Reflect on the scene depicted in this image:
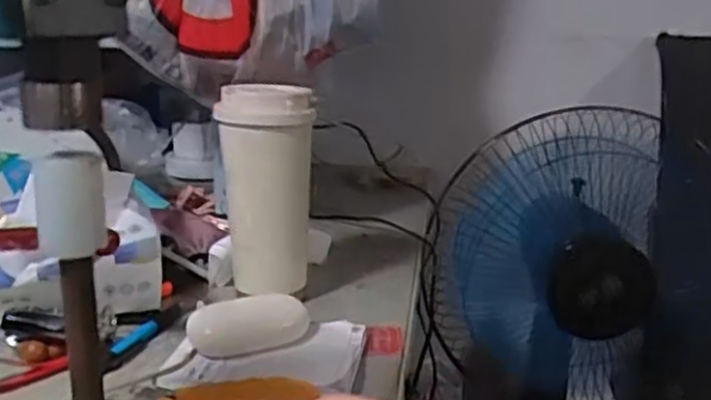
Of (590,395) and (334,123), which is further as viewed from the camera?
(334,123)

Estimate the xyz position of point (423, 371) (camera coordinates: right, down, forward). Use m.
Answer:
(0.110, 0.278, 1.196)

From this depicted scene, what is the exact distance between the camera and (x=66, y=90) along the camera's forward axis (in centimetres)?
28.8

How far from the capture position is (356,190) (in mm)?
1068

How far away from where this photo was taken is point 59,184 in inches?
11.55

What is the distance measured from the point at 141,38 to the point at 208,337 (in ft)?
1.029

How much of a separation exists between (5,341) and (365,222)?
1.453ft

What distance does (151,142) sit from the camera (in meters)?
0.856

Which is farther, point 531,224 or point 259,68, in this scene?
point 531,224

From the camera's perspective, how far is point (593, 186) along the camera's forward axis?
2.678ft

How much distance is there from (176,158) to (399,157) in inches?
14.30

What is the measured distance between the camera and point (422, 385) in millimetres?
1204

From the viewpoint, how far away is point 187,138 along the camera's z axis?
1022 mm

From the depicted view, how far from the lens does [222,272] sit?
2.326ft

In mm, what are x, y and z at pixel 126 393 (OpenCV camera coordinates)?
(-157, 133, 506)

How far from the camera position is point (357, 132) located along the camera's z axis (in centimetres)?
113.2

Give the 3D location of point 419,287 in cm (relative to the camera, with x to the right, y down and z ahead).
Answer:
(6.4, 8.7, 73.9)

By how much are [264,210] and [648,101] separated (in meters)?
0.811

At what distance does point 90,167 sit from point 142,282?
0.346 metres

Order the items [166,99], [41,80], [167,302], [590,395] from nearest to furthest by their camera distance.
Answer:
1. [41,80]
2. [167,302]
3. [590,395]
4. [166,99]

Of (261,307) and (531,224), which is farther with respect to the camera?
(531,224)

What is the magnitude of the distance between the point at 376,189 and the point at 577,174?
358mm

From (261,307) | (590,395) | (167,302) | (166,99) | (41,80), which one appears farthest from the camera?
(166,99)
